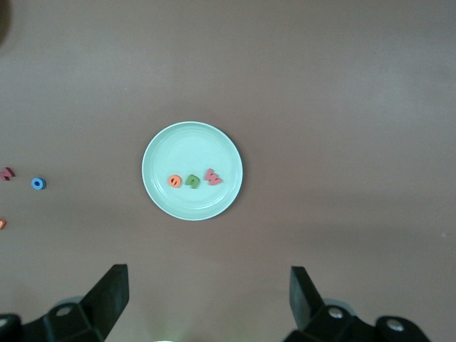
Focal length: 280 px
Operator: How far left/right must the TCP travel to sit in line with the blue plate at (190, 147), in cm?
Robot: 6.4 cm to the left
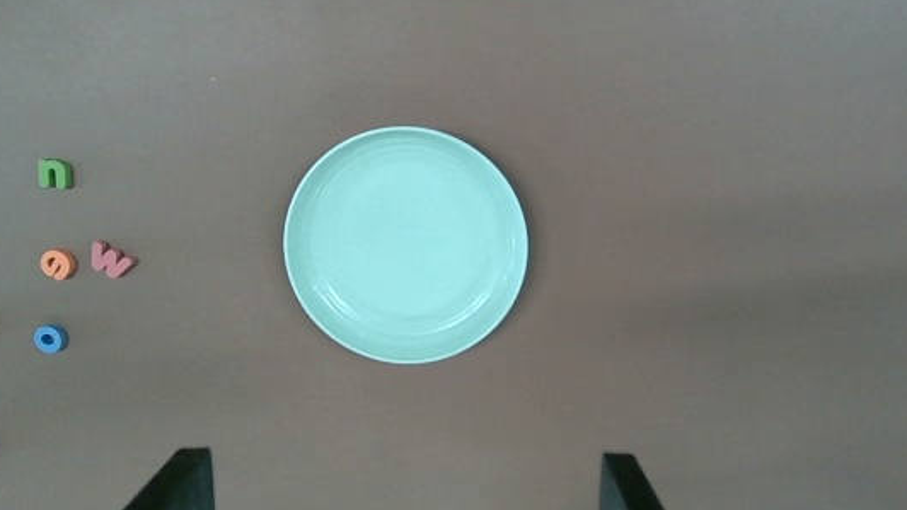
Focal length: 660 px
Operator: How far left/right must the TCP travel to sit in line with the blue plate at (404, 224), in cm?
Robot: 2.8 cm to the left
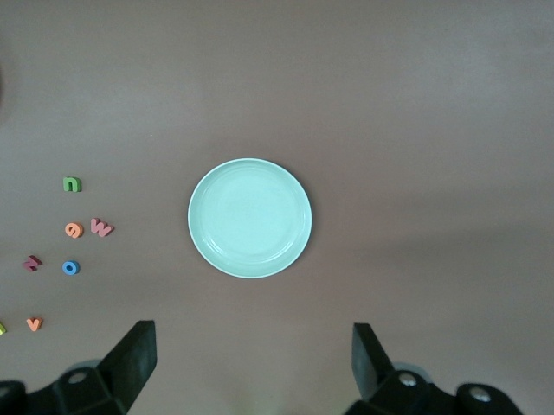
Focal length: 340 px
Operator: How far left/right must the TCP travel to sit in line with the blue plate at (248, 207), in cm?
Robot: 3.5 cm to the left
